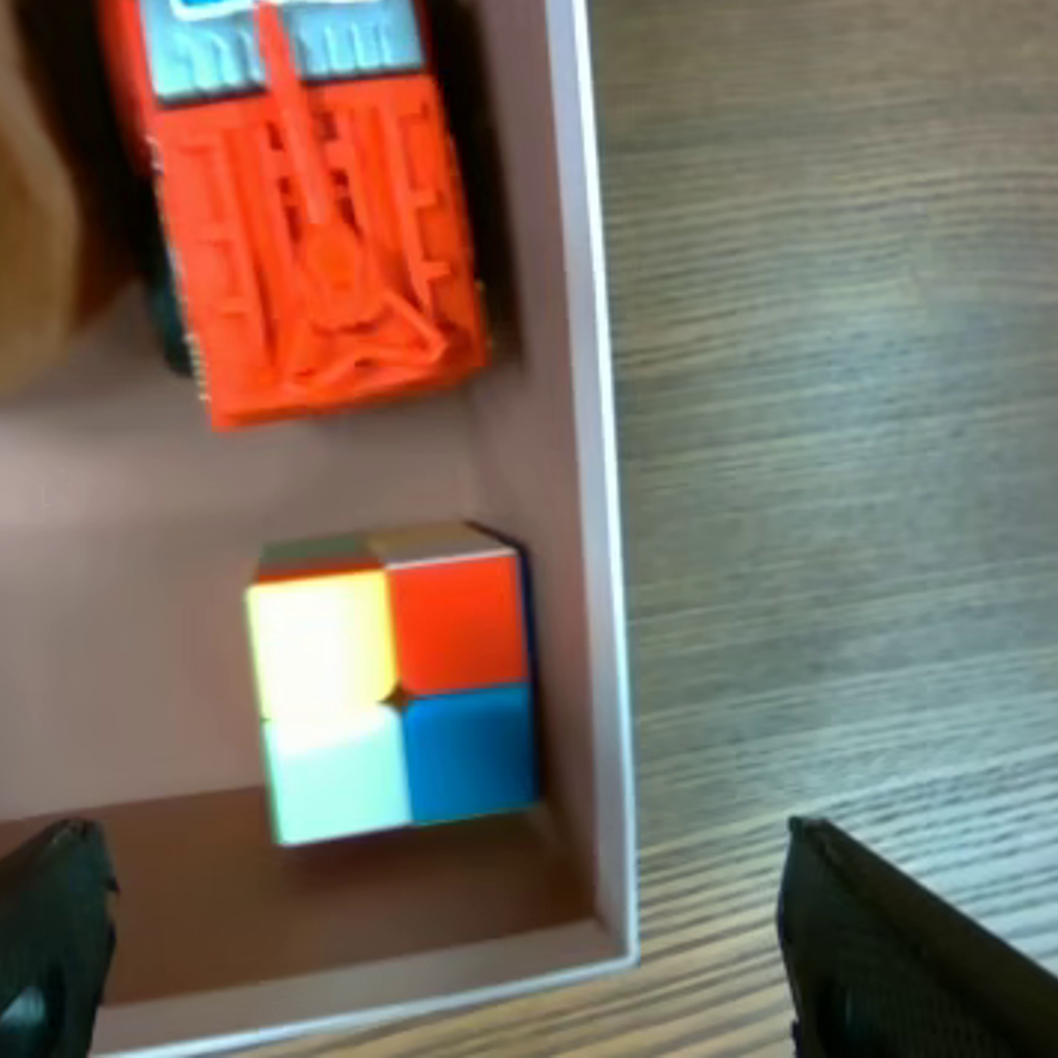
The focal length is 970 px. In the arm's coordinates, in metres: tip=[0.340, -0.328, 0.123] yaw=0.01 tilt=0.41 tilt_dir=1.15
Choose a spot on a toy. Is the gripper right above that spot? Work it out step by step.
Toy: pixel (385, 612)
Spot straight below the gripper: (365, 672)
Gap right in the image: about 0.003 m
Gap up in the image: about 0.011 m
Image right, in the arm's axes = (cos(yaw), sin(yaw)) = (cos(0.01), sin(0.01)) = (1.000, 0.010)
Image up, in the arm's axes = (-sin(yaw), cos(yaw)) = (-0.010, 1.000)
Move = gap right * image right + gap up * image up = 0.003 * (1.000, 0.010) + 0.011 * (-0.010, 1.000) = (0.003, 0.011) m
New position = tip + move = (0.340, -0.328) + (0.003, 0.011) = (0.343, -0.317) m
Length of the move = sqrt(0.003^2 + 0.011^2) = 0.011 m
Lined up (within 0.02 m)? 0.011 < 0.02, so yes
